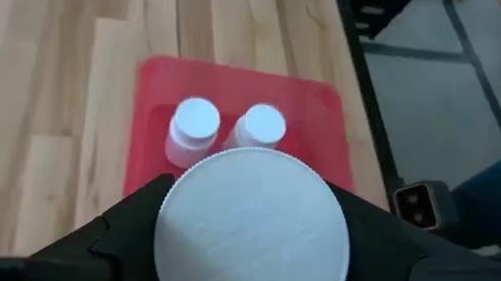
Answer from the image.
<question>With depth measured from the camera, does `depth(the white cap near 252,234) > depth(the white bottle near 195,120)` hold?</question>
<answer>no</answer>
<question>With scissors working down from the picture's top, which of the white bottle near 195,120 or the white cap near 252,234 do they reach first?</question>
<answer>the white bottle</answer>
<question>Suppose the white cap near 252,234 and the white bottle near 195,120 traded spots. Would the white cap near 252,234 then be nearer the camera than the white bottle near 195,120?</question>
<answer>no</answer>
